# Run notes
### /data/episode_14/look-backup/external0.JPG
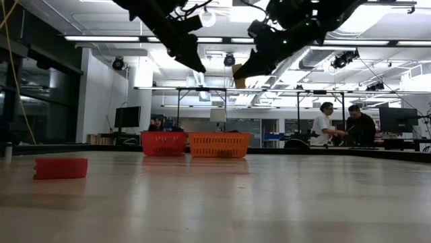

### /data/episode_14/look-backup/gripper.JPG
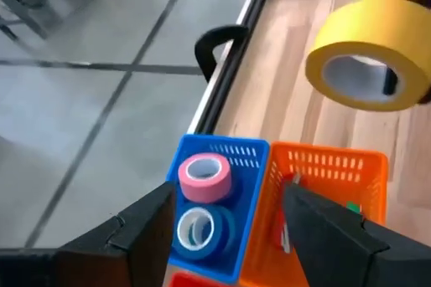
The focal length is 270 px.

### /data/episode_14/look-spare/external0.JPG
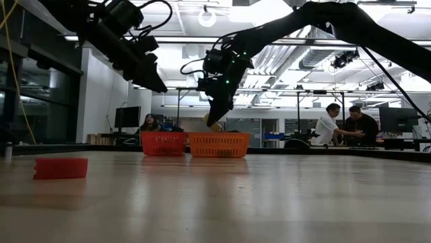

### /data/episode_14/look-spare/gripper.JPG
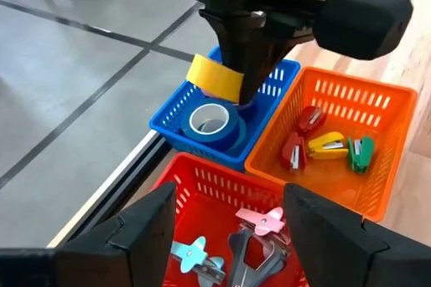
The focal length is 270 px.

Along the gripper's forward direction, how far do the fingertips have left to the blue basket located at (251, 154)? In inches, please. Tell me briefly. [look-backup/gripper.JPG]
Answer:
The blue basket located at (251, 154) is 8.3 inches ahead.
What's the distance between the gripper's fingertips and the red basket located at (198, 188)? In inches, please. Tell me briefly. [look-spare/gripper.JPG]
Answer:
Estimated at 7.1 inches.
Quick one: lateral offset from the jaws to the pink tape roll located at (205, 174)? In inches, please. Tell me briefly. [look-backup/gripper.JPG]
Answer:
About 0.5 inches to the left.
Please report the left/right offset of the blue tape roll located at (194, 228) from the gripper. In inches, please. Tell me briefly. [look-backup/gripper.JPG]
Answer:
That's 1.0 inches to the left.
